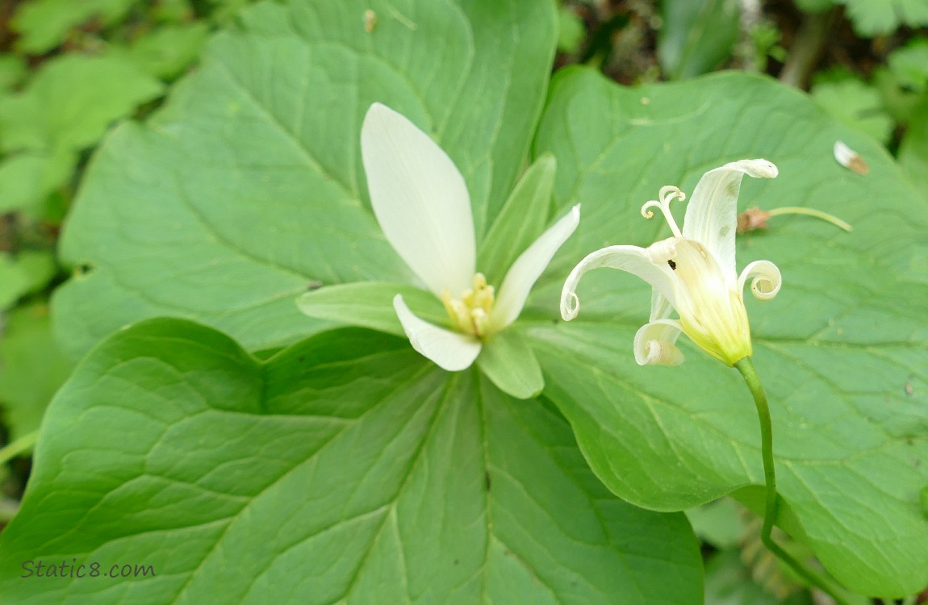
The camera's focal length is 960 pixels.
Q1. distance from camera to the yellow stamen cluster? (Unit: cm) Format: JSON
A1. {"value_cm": 22.1}

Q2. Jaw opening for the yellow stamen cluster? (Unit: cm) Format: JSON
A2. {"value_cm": 1.1}

